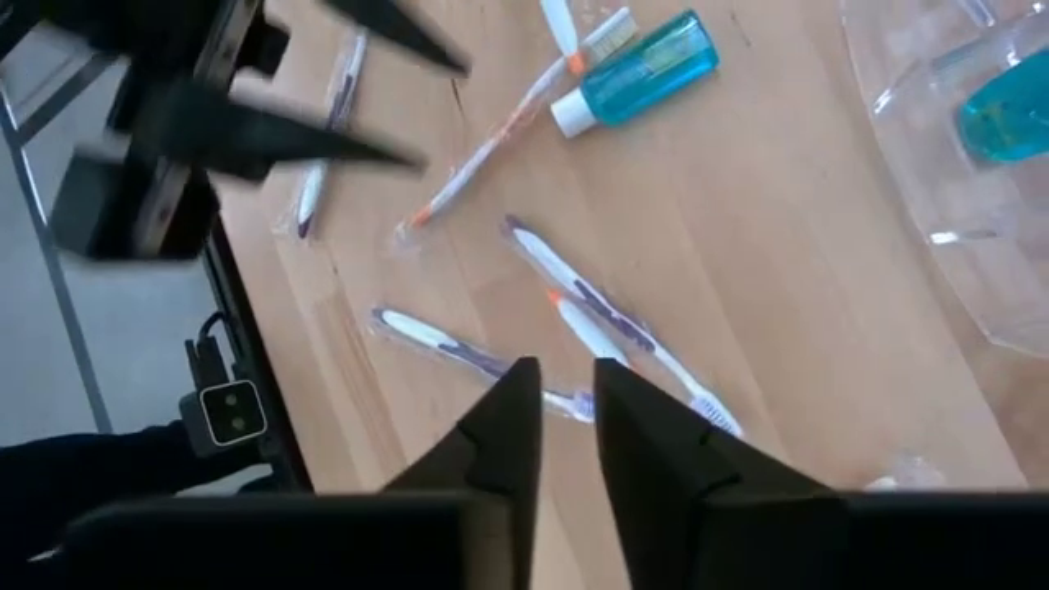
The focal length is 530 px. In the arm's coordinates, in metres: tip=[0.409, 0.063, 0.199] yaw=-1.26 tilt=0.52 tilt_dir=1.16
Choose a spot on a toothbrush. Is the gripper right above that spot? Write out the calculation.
Toothbrush: pixel (533, 248)
Where the gripper would land: (685, 317)
Gap right in the image: about -0.089 m
Gap up in the image: about 0.039 m
Image right, in the arm's axes = (cos(yaw), sin(yaw)) = (cos(-1.26), sin(-1.26)) = (0.306, -0.952)
Image up, in the arm's axes = (-sin(yaw), cos(yaw)) = (0.952, 0.306)
Move = gap right * image right + gap up * image up = -0.089 * (0.306, -0.952) + 0.039 * (0.952, 0.306) = (0.010, 0.097) m
Goal = tip + move = (0.409, 0.063) + (0.010, 0.097) = (0.419, 0.160) m
Distance to move = sqrt(0.010^2 + 0.097^2) = 0.098 m
Lined up (within 0.02 m)? 0.098 >= 0.02, so no
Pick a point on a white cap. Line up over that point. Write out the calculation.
White cap: pixel (574, 115)
Where the gripper would land: (685, 317)
Gap right in the image: about -0.060 m
Gap up in the image: about 0.114 m
Image right, in the arm's axes = (cos(yaw), sin(yaw)) = (cos(-1.26), sin(-1.26)) = (0.306, -0.952)
Image up, in the arm's axes = (-sin(yaw), cos(yaw)) = (0.952, 0.306)
Move = gap right * image right + gap up * image up = -0.060 * (0.306, -0.952) + 0.114 * (0.952, 0.306) = (0.090, 0.092) m
Goal = tip + move = (0.409, 0.063) + (0.090, 0.092) = (0.499, 0.155) m
Distance to move = sqrt(0.090^2 + 0.092^2) = 0.129 m
Already lined up (within 0.02 m)? 0.129 >= 0.02, so no
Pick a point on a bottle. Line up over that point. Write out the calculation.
Bottle: pixel (672, 58)
Where the gripper would land: (685, 317)
Gap right in the image: about -0.006 m
Gap up in the image: about 0.136 m
Image right, in the arm's axes = (cos(yaw), sin(yaw)) = (cos(-1.26), sin(-1.26)) = (0.306, -0.952)
Image up, in the arm's axes = (-sin(yaw), cos(yaw)) = (0.952, 0.306)
Move = gap right * image right + gap up * image up = -0.006 * (0.306, -0.952) + 0.136 * (0.952, 0.306) = (0.128, 0.047) m
Goal = tip + move = (0.409, 0.063) + (0.128, 0.047) = (0.537, 0.110) m
Distance to move = sqrt(0.128^2 + 0.047^2) = 0.136 m
Already lined up (within 0.02 m)? 0.136 >= 0.02, so no
